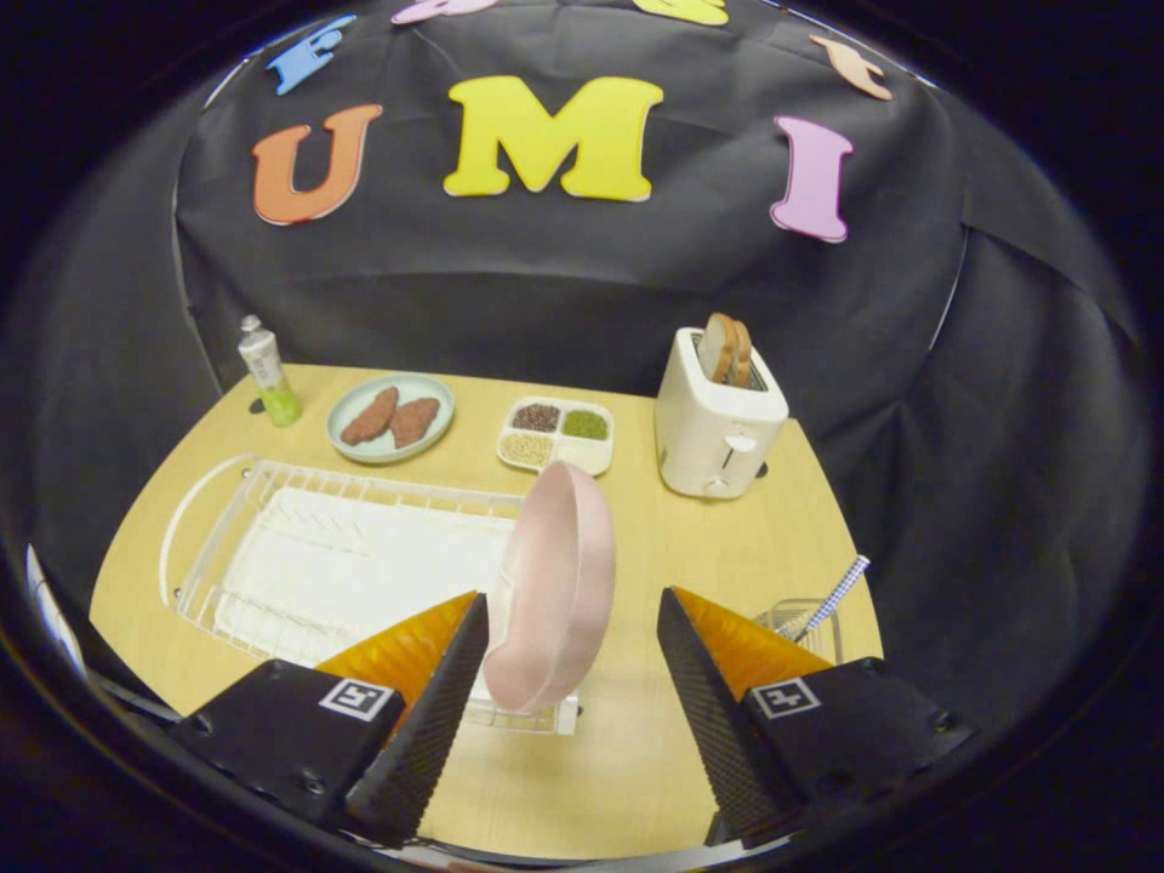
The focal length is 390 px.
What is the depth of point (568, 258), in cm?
57.1
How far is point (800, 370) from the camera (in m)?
0.684
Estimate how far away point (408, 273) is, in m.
0.584
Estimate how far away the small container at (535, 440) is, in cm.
54.9
